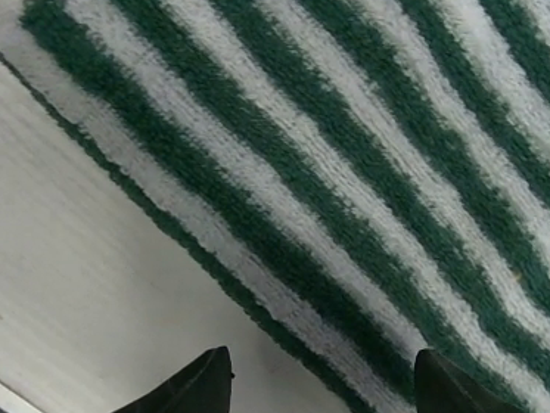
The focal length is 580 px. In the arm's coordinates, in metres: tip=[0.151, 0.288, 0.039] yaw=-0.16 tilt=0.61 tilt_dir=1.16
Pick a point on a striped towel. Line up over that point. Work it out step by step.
Striped towel: at (494, 148)
Going straight down, the gripper lands at: (310, 336)
Gap right in the image ≈ 0.044 m
Gap up in the image ≈ 0.054 m
Image right, in the arm's axes = (cos(yaw), sin(yaw)) = (cos(-0.16), sin(-0.16)) = (0.987, -0.159)
Image up, in the arm's axes = (-sin(yaw), cos(yaw)) = (0.159, 0.987)
Move = gap right × image right + gap up × image up = 0.044 × (0.987, -0.159) + 0.054 × (0.159, 0.987) = (0.052, 0.046) m
Target = tip + move = (0.151, 0.288) + (0.052, 0.046) = (0.203, 0.334) m
Distance to move = √(0.052² + 0.046²) = 0.069 m
Lined up to begin with (within 0.02 m)? 0.069 ≥ 0.02, so no
